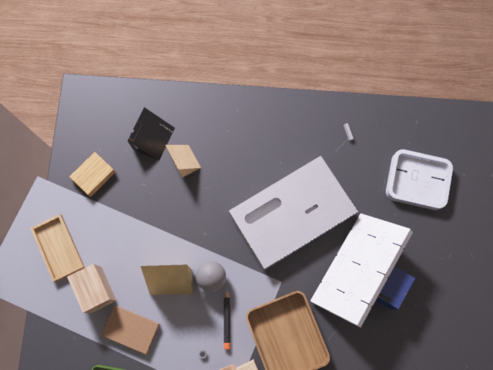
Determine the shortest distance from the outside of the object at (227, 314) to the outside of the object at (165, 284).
53 mm
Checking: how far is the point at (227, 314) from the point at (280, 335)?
93 mm
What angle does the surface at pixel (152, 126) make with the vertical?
45°
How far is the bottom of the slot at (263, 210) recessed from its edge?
16 mm
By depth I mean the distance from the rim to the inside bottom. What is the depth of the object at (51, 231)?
9 mm
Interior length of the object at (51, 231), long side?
92 mm
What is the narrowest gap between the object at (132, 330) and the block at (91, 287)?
7 mm
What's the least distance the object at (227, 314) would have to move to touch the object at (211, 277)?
11 mm
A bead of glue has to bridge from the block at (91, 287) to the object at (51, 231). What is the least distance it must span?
12 mm
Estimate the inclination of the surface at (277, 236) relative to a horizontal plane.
0°
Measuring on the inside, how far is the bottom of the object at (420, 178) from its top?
13 mm
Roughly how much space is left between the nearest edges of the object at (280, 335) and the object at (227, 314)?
26 mm
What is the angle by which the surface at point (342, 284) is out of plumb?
45°
